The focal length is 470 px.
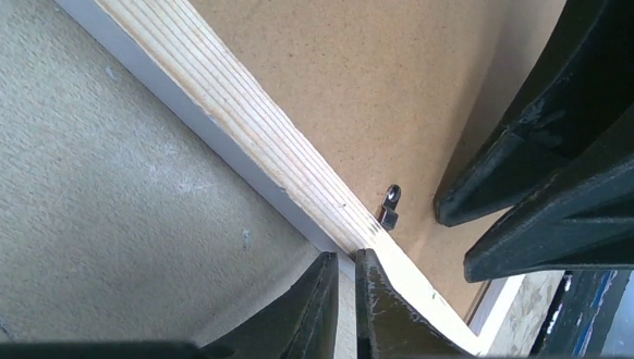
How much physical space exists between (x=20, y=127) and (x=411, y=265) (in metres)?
0.120

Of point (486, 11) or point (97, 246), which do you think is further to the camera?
point (486, 11)

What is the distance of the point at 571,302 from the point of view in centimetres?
31.9

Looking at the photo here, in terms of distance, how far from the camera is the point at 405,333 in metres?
0.080

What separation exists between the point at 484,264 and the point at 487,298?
0.232ft

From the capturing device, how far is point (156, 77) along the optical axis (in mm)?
109

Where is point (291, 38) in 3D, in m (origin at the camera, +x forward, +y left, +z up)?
(0.130, 0.007, 0.039)

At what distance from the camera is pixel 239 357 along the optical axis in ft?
0.231

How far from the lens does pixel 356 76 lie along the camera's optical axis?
5.76 inches

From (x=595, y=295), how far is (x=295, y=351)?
1.159 feet

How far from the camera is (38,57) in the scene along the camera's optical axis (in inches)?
4.17

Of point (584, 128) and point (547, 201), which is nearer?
point (547, 201)

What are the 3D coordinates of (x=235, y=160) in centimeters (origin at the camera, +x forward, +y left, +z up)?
(12.8, 2.1, 0.5)

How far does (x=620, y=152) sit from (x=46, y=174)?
14.7 centimetres

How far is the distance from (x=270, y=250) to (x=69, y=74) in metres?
0.074

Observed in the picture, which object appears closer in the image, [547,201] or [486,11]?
[547,201]

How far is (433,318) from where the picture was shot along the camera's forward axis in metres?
0.180

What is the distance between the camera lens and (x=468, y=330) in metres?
0.200

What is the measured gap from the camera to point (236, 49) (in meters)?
0.121

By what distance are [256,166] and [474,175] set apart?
87mm

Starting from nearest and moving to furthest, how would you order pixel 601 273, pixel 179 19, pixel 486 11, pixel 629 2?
pixel 179 19 < pixel 629 2 < pixel 486 11 < pixel 601 273

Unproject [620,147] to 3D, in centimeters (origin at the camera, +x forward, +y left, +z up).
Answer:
(12.4, -8.7, 0.9)

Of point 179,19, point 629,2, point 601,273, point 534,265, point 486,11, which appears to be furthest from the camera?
point 601,273
